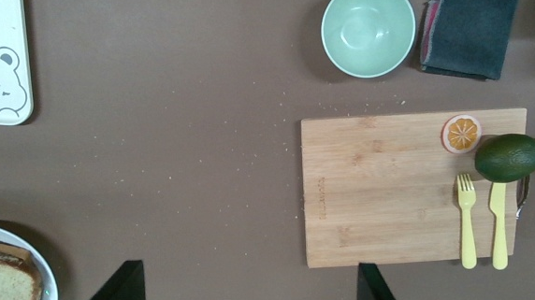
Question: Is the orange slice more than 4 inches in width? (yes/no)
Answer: no

